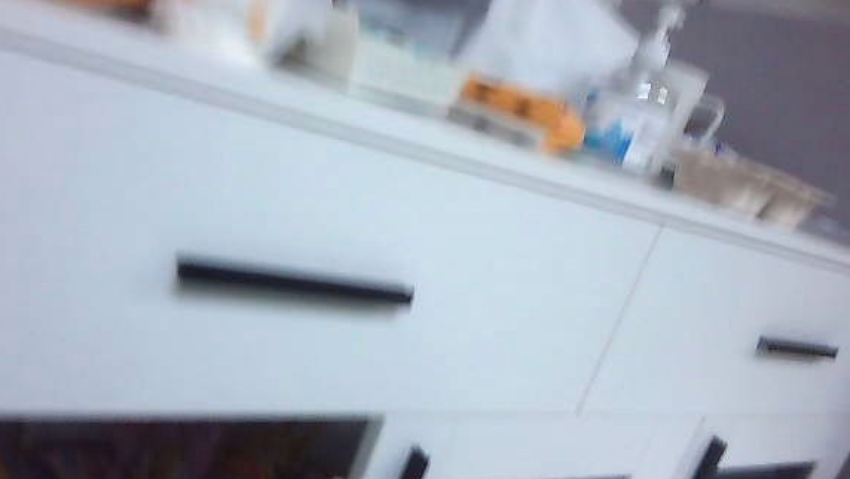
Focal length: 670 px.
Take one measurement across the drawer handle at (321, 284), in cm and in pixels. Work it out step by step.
True span ≈ 15.1 cm
Edges: (178, 269), (413, 295)
Apparent span = √((413 - 178)² + (295 - 269)²) = 236 px
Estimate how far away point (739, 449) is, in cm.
78.5
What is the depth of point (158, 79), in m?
0.34
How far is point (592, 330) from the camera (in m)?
0.58
